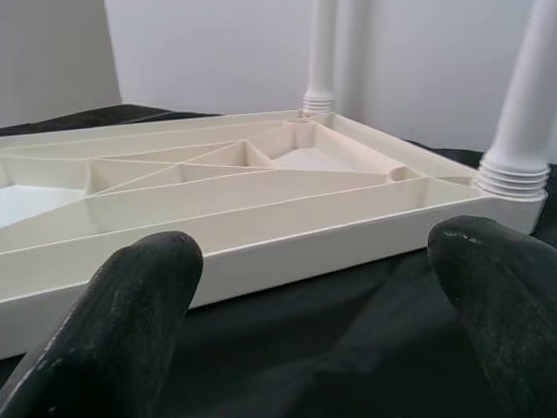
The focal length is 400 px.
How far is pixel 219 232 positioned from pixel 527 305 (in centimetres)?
19.6

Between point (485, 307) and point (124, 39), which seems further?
point (124, 39)

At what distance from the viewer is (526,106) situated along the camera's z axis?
261mm

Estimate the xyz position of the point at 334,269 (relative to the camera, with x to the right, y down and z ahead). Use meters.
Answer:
(0.034, 0.037, 0.247)

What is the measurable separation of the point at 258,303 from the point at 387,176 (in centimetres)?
15.5

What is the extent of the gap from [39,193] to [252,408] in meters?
0.299

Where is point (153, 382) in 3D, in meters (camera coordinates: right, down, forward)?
(-0.023, 0.032, 0.074)

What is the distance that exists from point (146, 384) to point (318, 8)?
1.645 feet

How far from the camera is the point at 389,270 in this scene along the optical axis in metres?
0.261

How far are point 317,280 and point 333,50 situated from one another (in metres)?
0.358

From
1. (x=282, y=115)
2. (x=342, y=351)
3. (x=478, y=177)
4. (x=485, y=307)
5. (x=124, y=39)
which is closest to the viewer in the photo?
(x=485, y=307)

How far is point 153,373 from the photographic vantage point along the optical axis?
74 millimetres

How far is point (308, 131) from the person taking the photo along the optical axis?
0.469m

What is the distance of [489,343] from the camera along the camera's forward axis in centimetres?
7.6

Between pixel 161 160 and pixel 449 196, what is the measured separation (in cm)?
24.8

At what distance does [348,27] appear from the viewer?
1.900 ft

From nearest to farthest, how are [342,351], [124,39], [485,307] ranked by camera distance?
[485,307] → [342,351] → [124,39]

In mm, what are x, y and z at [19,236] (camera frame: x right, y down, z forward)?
(-147, 16, 229)

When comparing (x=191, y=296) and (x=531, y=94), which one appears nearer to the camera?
(x=191, y=296)

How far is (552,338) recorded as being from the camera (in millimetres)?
60

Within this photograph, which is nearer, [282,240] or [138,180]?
[282,240]

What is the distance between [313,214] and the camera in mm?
265

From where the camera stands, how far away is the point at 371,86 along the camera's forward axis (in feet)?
1.957
